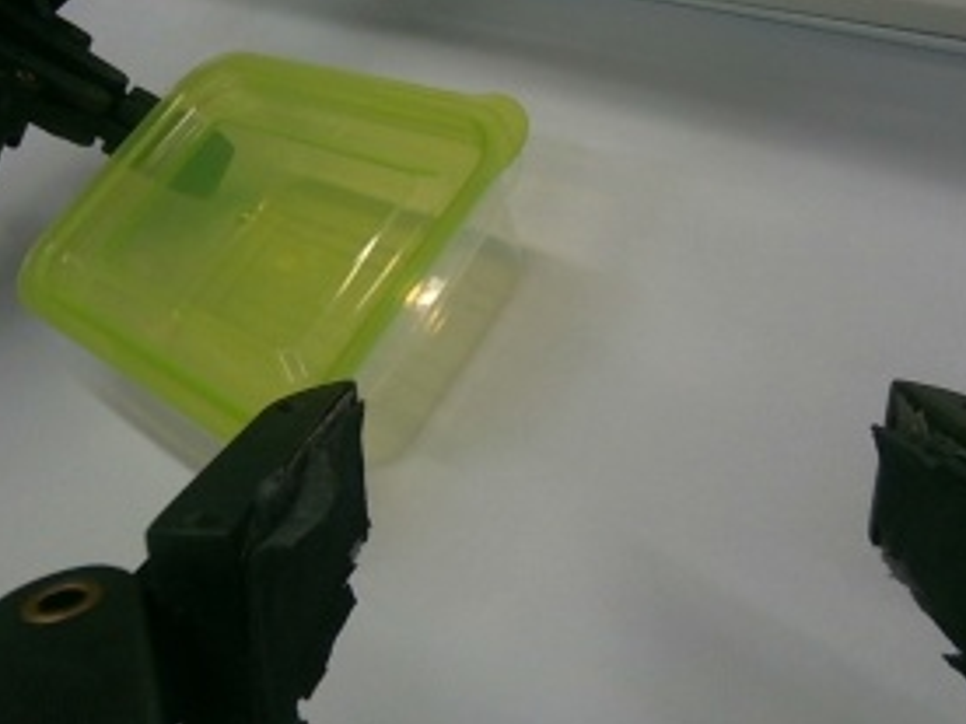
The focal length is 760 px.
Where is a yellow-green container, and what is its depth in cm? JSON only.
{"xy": [281, 257], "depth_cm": 22.1}
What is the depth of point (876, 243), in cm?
20.2
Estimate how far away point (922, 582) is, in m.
0.090
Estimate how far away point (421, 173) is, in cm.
21.2
